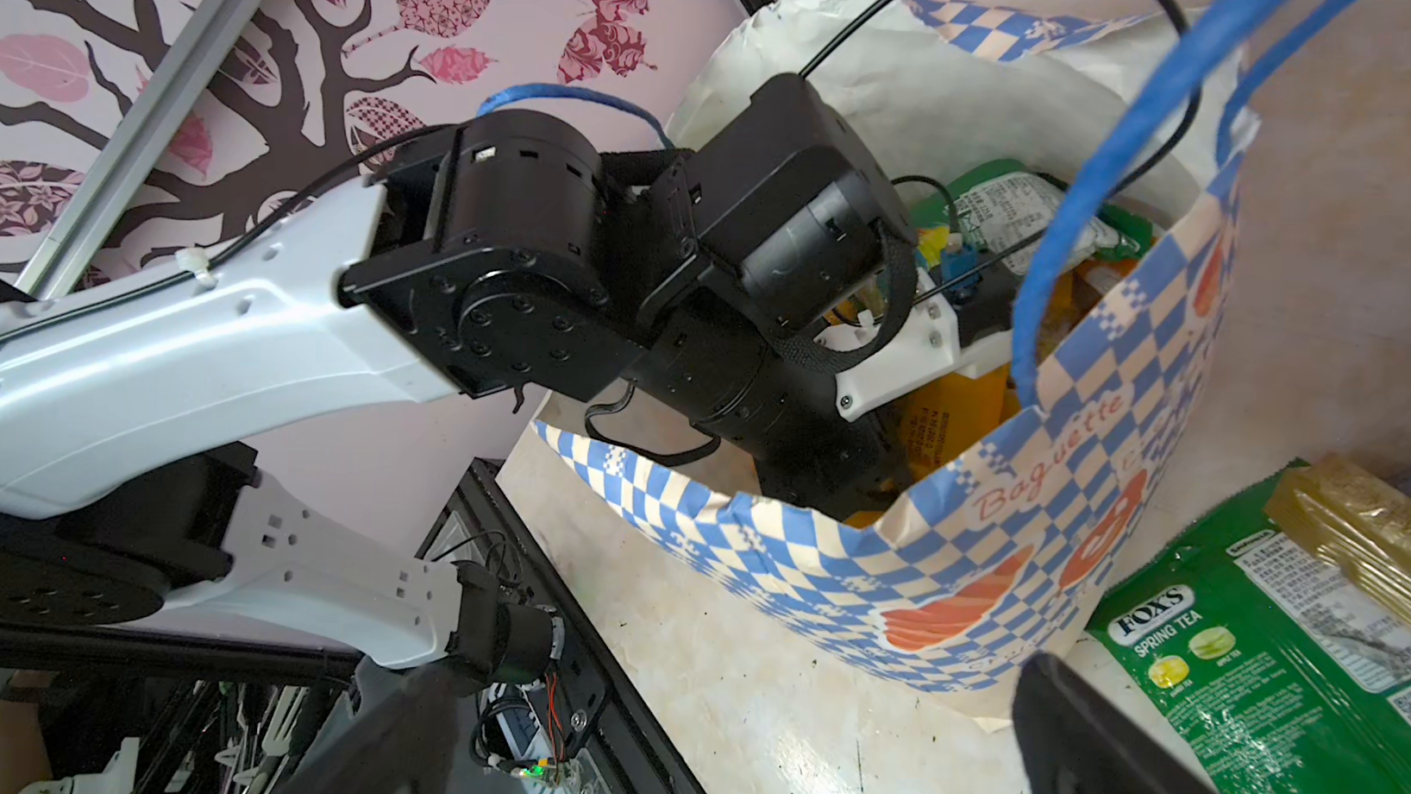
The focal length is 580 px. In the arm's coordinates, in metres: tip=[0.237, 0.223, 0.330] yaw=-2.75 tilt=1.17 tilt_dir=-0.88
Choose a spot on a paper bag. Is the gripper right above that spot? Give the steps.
Paper bag: at (958, 583)
Where the gripper would land: (1074, 771)
Offset right in the image ≈ 0.013 m (measured in the arm's xy plane; from this camera angle, the point appears left of the landing spot)
Offset up in the image ≈ 0.039 m
Image right, in the arm's axes = (cos(yaw), sin(yaw)) = (cos(-2.75), sin(-2.75)) = (-0.924, -0.382)
Image up, in the arm's axes = (-sin(yaw), cos(yaw)) = (0.382, -0.924)
Move = offset right × image right + offset up × image up = 0.013 × (-0.924, -0.382) + 0.039 × (0.382, -0.924) = (0.003, -0.041) m
Goal = tip + move = (0.237, 0.223) + (0.003, -0.041) = (0.240, 0.182) m
Distance to move = √(0.003² + (-0.041)²) = 0.041 m
Lined up (within 0.02 m)? 0.041 ≥ 0.02, so no
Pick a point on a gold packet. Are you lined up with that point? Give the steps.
Gold packet: at (1407, 548)
Where the gripper would land: (1074, 771)
Offset right in the image ≈ 0.154 m
Offset up in the image ≈ 0.069 m
Image right, in the arm's axes = (cos(yaw), sin(yaw)) = (cos(-2.75), sin(-2.75)) = (-0.924, -0.382)
Image up, in the arm's axes = (-sin(yaw), cos(yaw)) = (0.382, -0.924)
Move = offset right × image right + offset up × image up = 0.154 × (-0.924, -0.382) + 0.069 × (0.382, -0.924) = (-0.116, -0.123) m
Goal = tip + move = (0.237, 0.223) + (-0.116, -0.123) = (0.121, 0.100) m
Distance to move = √((-0.116)² + (-0.123)²) = 0.169 m
Lined up (within 0.02 m)? 0.169 ≥ 0.02, so no
